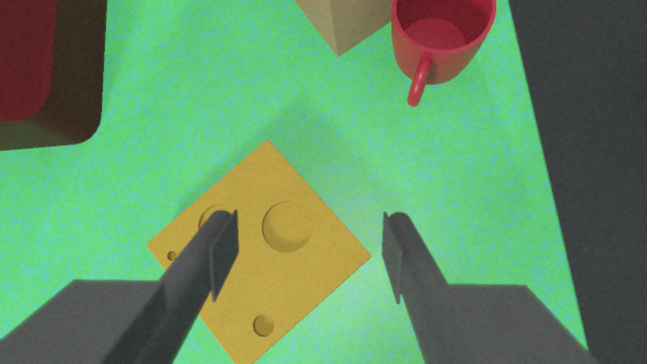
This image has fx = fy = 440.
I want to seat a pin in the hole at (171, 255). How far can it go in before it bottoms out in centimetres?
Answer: 0.6
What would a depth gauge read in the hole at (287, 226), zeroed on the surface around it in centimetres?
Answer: 0.5
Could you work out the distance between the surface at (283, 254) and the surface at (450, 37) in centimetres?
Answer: 23.0
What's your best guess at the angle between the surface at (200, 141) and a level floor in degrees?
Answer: 0
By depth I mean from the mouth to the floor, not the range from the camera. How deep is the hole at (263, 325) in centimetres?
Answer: 0.7
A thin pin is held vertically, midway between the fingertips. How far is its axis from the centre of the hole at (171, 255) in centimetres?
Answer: 13.0
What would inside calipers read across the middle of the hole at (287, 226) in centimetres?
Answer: 3.9
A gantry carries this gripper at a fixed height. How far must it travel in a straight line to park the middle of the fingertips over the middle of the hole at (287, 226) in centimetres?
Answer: 4.4
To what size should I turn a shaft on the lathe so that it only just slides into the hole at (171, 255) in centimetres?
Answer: 0.8
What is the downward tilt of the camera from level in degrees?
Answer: 77
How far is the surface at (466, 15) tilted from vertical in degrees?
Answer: 6
